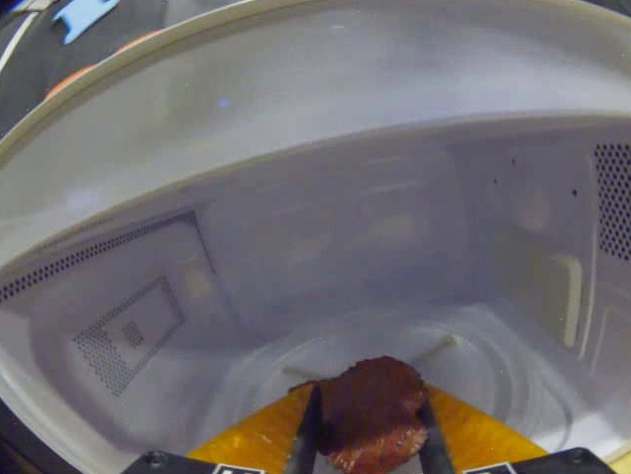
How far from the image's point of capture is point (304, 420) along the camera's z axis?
4.01 inches

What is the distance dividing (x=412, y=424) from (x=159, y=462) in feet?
0.293

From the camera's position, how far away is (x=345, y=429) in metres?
0.103

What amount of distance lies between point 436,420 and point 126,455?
16.0cm

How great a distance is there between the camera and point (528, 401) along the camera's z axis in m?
0.156

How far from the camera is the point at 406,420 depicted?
9.7 centimetres

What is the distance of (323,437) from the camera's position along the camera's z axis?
0.104m

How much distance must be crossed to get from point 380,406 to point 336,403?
21 millimetres

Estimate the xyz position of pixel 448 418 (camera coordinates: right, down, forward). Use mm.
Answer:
(48, 77, 92)

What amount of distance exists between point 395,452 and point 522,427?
12.5 cm

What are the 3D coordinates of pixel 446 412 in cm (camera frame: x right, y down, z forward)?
(4.9, 7.7, 9.8)

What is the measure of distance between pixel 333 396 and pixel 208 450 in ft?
0.212

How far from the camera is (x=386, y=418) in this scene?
10.1 cm

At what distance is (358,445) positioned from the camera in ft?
0.307

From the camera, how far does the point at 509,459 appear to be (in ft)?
0.188

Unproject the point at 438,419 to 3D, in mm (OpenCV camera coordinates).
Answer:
(44, 77, 93)

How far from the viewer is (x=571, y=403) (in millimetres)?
132
